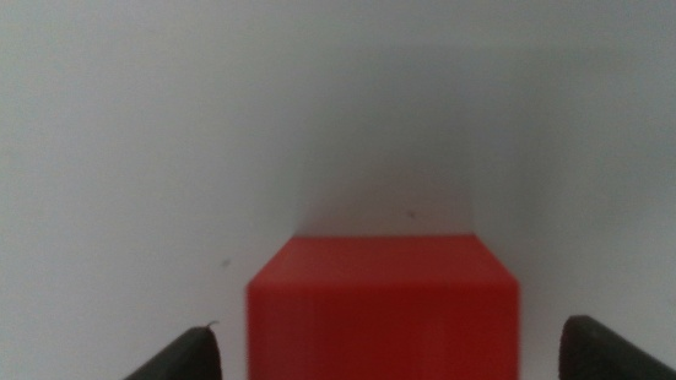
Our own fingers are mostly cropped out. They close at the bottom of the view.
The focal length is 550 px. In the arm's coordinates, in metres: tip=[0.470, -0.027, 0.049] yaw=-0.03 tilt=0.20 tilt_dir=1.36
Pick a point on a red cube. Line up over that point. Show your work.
Red cube: pixel (384, 313)
Where the gripper would land: (389, 365)
Gap right in the image ≈ 0.000 m
Gap up in the image ≈ 0.013 m
Image right, in the arm's axes = (cos(yaw), sin(yaw)) = (cos(-0.03), sin(-0.03)) = (1.000, -0.030)
Image up, in the arm's axes = (-sin(yaw), cos(yaw)) = (0.030, 1.000)
Move = gap right × image right + gap up × image up = 0.000 × (1.000, -0.030) + 0.013 × (0.030, 1.000) = (0.000, 0.013) m
Goal = tip + move = (0.470, -0.027) + (0.000, 0.013) = (0.470, -0.014) m
Length of the move = √(0.000² + 0.013²) = 0.013 m
Already lined up (within 0.02 m)? 0.013 < 0.02, so yes
